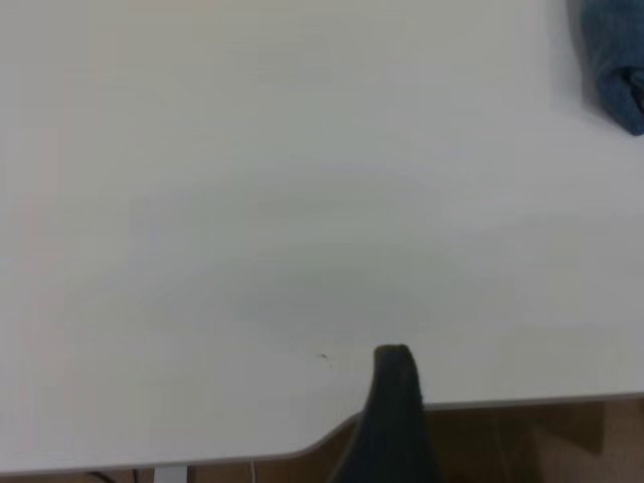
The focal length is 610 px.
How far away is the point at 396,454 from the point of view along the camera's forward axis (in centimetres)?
8.8

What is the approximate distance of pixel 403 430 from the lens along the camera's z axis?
3.71 inches

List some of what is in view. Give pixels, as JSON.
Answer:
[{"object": "pants", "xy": [614, 61]}]
